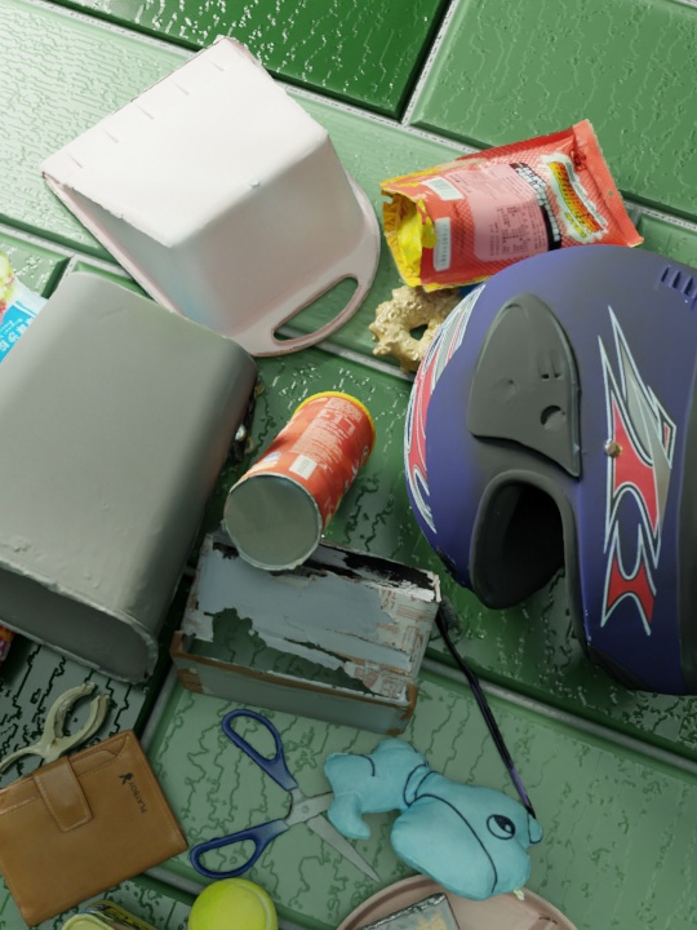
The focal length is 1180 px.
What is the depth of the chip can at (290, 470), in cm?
87.1
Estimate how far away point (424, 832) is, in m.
0.844
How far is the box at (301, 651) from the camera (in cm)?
87.5
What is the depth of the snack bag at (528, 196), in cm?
98.2
